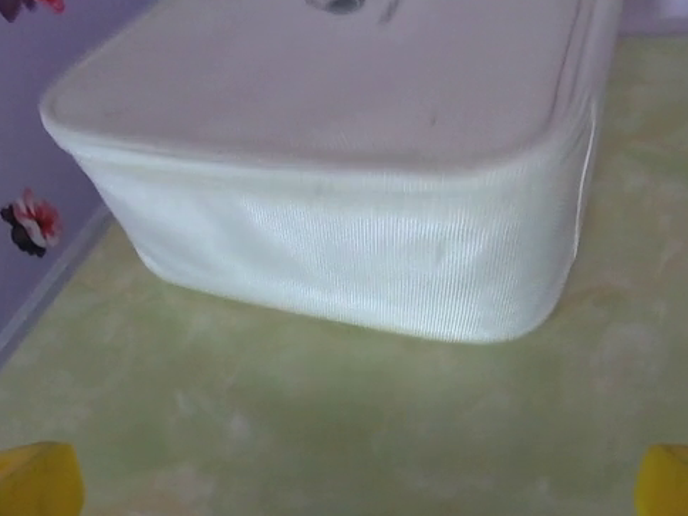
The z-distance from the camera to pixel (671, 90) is 12.6 in.
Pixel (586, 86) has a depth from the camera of 7.4 in.
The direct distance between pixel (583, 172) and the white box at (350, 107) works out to 3.4 in.
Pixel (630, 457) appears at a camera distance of 7.4 in.
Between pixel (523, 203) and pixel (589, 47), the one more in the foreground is pixel (523, 203).
